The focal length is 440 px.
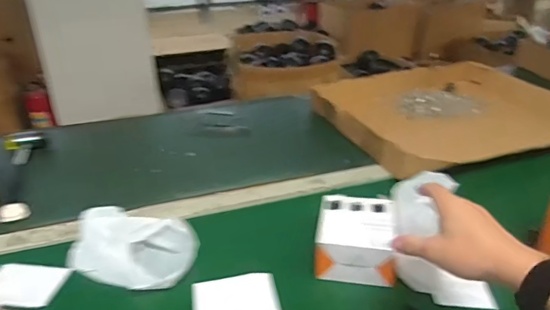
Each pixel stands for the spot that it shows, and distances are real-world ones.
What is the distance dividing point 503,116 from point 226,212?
70.8 cm

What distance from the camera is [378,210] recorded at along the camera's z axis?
62.5 centimetres

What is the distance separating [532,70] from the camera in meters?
1.351

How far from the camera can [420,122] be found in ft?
3.440

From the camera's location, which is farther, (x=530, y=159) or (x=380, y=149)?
(x=380, y=149)

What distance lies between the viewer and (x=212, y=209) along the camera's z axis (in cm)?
73.9

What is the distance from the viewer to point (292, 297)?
0.717m

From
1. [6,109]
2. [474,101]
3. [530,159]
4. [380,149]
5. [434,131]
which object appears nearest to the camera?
[530,159]

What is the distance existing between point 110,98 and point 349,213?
2032 mm

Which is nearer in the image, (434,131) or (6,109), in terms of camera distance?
(434,131)

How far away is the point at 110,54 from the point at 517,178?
7.173ft

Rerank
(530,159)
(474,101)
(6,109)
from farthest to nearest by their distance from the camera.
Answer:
(6,109), (474,101), (530,159)

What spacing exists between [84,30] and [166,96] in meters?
0.548

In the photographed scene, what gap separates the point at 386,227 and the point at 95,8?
214.3cm

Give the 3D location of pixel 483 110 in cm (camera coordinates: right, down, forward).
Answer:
(51.2, -10.9, 107.9)

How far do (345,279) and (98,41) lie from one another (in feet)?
6.963

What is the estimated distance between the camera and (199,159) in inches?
33.92

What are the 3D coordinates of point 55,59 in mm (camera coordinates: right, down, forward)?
(-1127, -489, 2255)

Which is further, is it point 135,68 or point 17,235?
point 135,68

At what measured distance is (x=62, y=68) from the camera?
2270 millimetres

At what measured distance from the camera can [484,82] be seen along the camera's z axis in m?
1.258

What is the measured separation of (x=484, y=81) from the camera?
1263 millimetres

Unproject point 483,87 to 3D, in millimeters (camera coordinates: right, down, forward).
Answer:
(577, -186, 1214)
